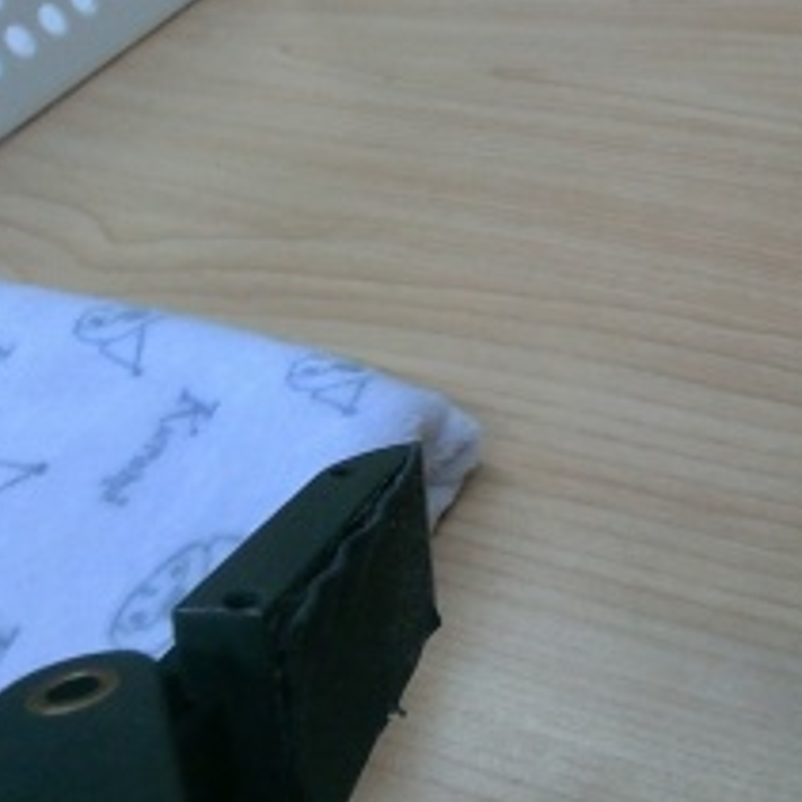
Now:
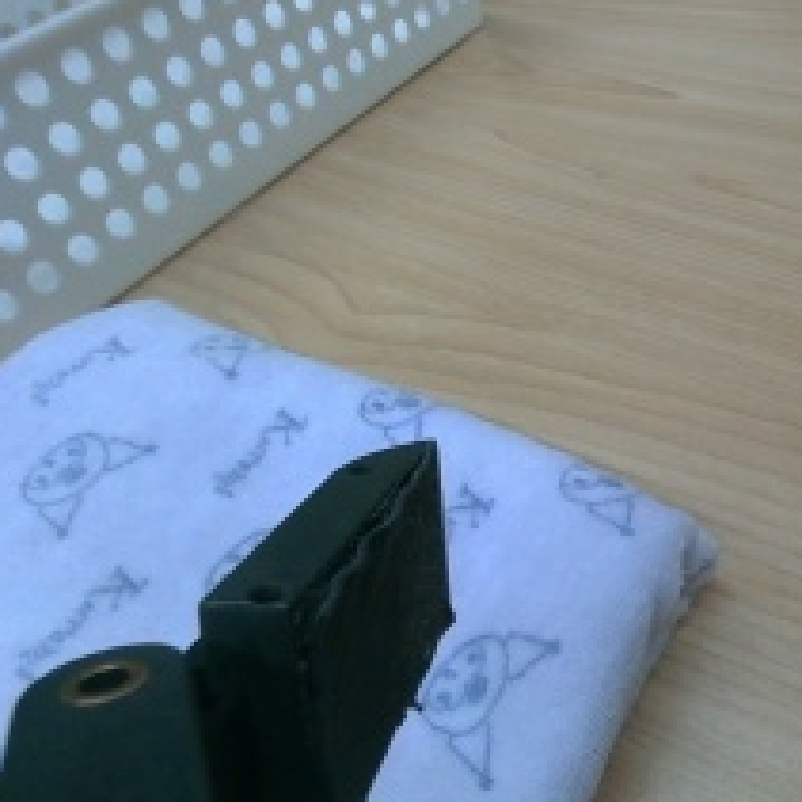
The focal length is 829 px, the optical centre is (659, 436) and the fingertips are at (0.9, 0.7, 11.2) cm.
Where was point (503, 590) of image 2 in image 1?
[215, 493]
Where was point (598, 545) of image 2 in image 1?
[316, 428]
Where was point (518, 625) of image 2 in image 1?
[224, 526]
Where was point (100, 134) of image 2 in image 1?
out of view
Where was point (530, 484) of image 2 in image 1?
[256, 380]
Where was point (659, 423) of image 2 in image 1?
[436, 317]
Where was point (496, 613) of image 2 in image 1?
[204, 519]
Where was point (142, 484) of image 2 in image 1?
out of view
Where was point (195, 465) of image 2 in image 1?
out of view
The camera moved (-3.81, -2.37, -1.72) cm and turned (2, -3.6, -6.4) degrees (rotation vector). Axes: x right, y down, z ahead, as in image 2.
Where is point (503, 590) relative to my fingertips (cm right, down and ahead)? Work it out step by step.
Match in image 1: (215, 493)
Lens distortion: small
With the camera's turn undone = (215, 493) rotated by (-2, 3.6, 6.4) degrees = (274, 474)
Disparity in x = 274 − 503 = -229 px
Pixels from centre = 274 − 659 = -385 px
Depth = (focal length × move right − pixels from centre × move ahead) / disparity = (829 × (-3.81) − (-385) × (-1.72)) / (-229) = (-3158.49 − 662.2) / (-229) = -3820.69 / (-229) = 16.7 cm
Right of the camera = (x − centre x) × depth / focal length = (503 − 659) × 16.7 / 829 = -3.1 cm
Down from the camera = (y − centre y) × depth / focal length = (590 − 436) × 16.7 / 829 = 3.1 cm
Offset = (right, down, depth) − fingertips = (-3.1, 3.1, 16.7) − (0.9, 0.7, 11.2) = (-4.0, 2.4, 5.5) cm
Between the fingers? no
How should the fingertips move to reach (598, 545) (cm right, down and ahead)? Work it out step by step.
Match in image 1: (316, 428)
Lens distortion: small
With the camera's turn undone = (316, 428) rotated by (-2, 3.6, 6.4) degrees = (377, 422)
Disparity in x = 377 − 598 = -221 px
Pixels from centre = 377 − 659 = -282 px
Depth = (focal length × move right − pixels from centre × move ahead) / disparity = (829 × (-3.81) − (-282) × (-1.72)) / (-221) = (-3158.49 − 485.04) / (-221) = -3643.53 / (-221) = 16.5 cm
Right of the camera = (x − centre x) × depth / focal length = (598 − 659) × 16.5 / 829 = -1.2 cm
Down from the camera = (y − centre y) × depth / focal length = (545 − 436) × 16.5 / 829 = 2.2 cm
Offset = (right, down, depth) − fingertips = (-1.2, 2.2, 16.5) − (0.9, 0.7, 11.2) = (-2.1, 1.5, 5.3) cm
Between the fingers? no
